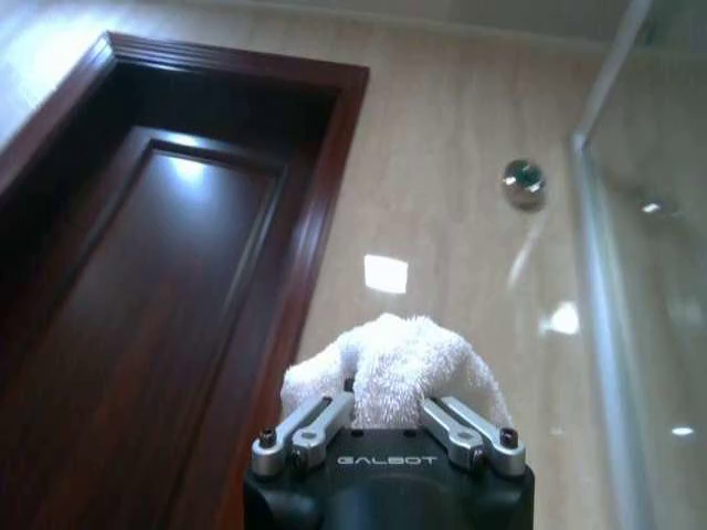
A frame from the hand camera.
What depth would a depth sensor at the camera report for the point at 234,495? around 464 mm
